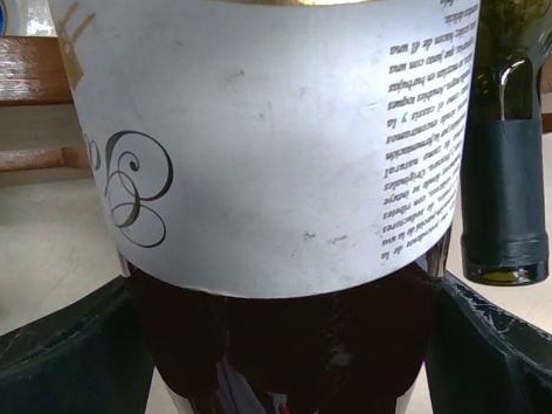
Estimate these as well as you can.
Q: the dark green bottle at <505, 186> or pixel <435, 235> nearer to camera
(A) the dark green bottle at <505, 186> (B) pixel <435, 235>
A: (B)
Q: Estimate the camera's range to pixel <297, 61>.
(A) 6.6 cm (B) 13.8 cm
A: (A)
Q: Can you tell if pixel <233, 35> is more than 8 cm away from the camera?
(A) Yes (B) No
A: (B)
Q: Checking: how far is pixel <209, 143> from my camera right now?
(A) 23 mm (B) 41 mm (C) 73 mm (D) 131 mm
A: (C)
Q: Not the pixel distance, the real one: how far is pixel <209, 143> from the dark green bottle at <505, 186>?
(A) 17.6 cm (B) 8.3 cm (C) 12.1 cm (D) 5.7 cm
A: (C)
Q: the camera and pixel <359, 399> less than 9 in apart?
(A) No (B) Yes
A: (B)
